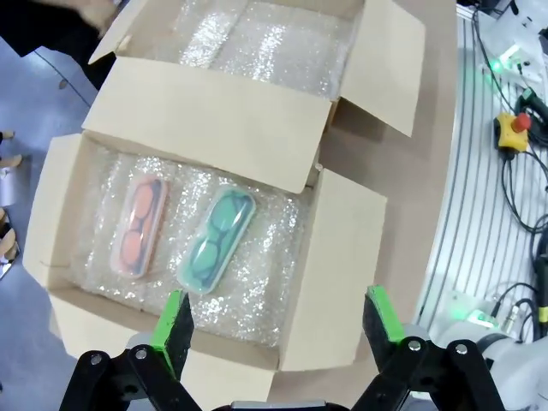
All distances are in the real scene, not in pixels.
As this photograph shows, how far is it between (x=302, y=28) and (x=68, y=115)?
62.37 inches

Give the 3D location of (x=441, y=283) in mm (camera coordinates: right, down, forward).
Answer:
(349, 153, 569)

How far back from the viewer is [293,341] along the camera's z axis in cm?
33.0

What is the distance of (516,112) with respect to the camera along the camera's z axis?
0.63 metres

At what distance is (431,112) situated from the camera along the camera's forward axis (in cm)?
48.0

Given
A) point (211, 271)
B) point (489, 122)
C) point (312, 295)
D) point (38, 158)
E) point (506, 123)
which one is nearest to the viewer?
point (312, 295)

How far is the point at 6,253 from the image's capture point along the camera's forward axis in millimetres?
1300

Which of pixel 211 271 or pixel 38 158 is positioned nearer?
pixel 211 271

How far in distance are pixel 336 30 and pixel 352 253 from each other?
1.340 feet

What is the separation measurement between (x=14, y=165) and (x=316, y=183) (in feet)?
6.34

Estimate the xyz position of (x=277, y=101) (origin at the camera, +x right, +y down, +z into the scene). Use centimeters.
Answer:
(0.6, -14.2, 38.8)

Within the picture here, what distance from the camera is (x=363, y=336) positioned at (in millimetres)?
434

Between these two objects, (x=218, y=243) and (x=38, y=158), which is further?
(x=38, y=158)

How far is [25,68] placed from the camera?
5.134 feet

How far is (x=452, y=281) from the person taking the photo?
1.866 feet

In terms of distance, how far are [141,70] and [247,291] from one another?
1.220 ft

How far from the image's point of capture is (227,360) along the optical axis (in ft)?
1.12

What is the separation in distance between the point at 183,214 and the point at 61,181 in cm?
20.4

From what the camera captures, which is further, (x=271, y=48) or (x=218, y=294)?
(x=271, y=48)

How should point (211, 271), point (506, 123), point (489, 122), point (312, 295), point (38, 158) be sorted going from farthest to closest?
1. point (38, 158)
2. point (489, 122)
3. point (506, 123)
4. point (211, 271)
5. point (312, 295)

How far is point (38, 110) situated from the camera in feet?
4.88

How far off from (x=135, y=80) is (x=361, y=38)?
1.104 ft

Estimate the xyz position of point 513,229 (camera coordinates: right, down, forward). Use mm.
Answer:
(575, 48, 586)
